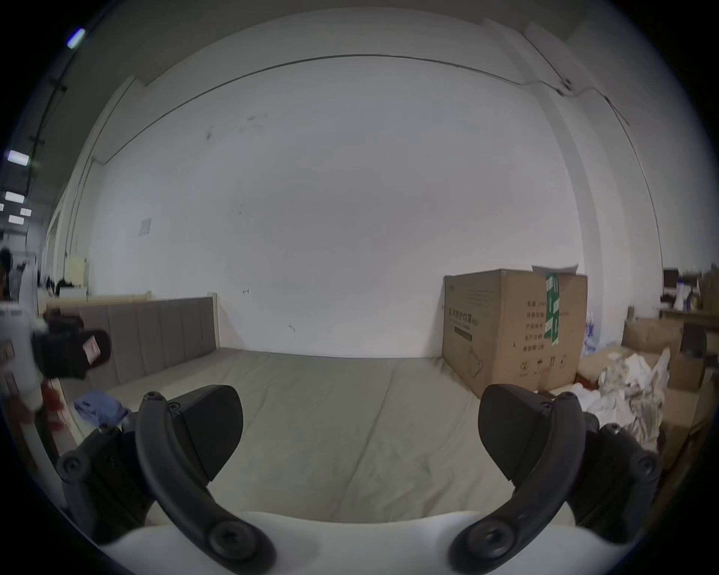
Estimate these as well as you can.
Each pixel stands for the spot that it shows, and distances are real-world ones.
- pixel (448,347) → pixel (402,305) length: 0.36 m
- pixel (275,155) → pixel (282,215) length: 0.51 m
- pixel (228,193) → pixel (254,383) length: 1.32 m
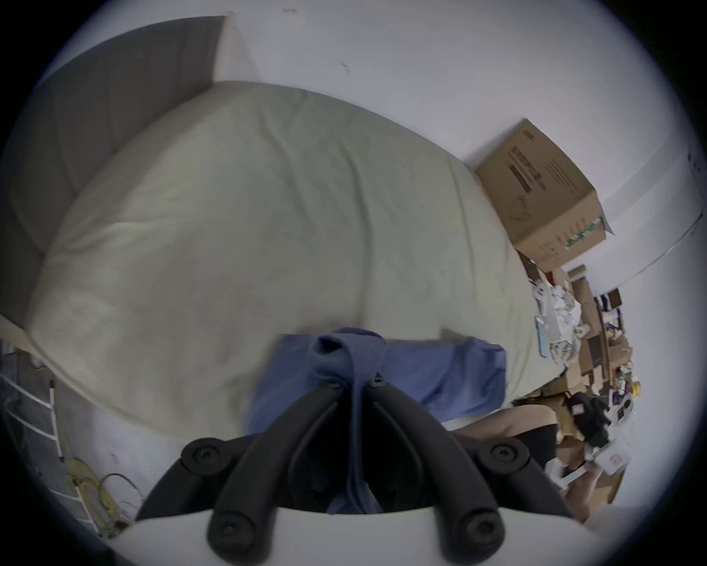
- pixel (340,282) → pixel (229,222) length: 0.21 m
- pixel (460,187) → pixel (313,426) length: 0.93 m
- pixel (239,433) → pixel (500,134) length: 1.52 m
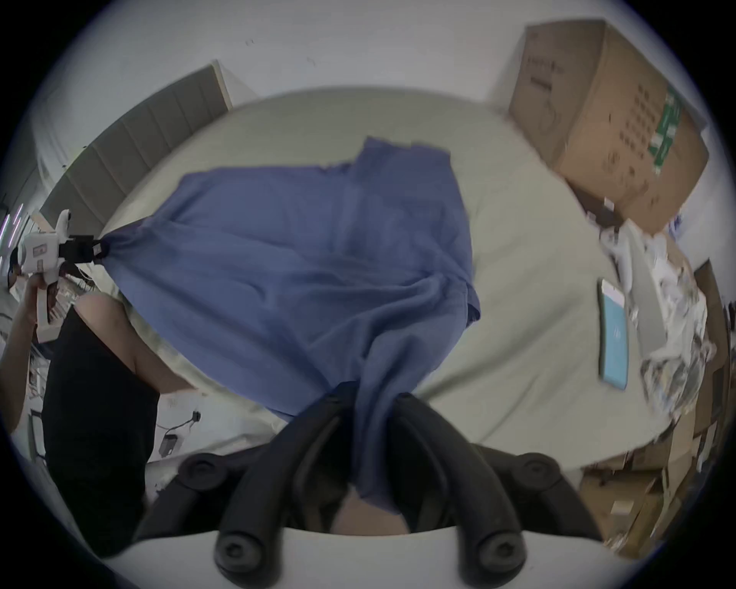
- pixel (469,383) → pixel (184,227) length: 0.44 m
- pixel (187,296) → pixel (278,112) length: 0.63 m
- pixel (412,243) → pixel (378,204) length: 0.07 m
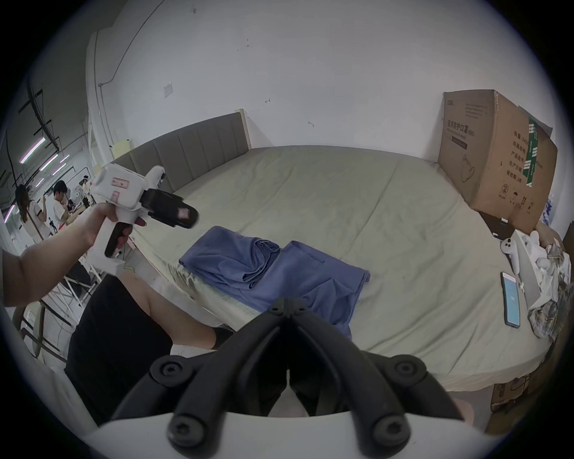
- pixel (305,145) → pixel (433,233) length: 1.10 m
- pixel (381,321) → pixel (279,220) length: 0.35 m
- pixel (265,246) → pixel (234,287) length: 0.10 m
